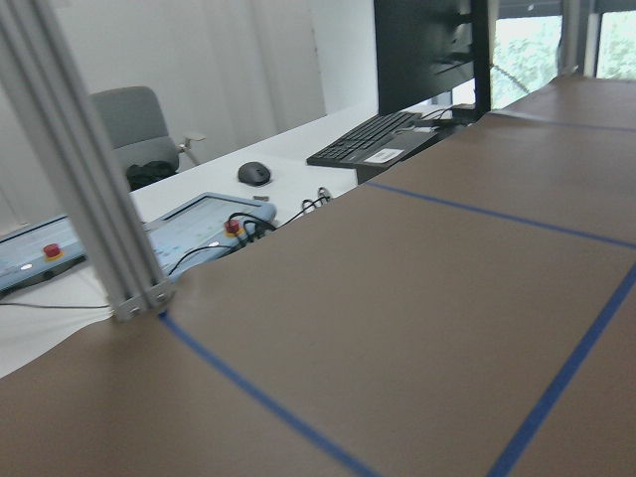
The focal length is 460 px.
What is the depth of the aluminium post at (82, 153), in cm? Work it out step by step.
True size ≈ 6.2 cm
Endpoints: (44, 171), (109, 142)
Apparent size = √((109 - 44)² + (171 - 142)²) = 71 px
Depth = focal length · true size / apparent size = 460 · 6.2 / 71 = 40.2 cm
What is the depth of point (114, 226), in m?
0.46
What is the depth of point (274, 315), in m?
0.45
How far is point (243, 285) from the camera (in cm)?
50.3
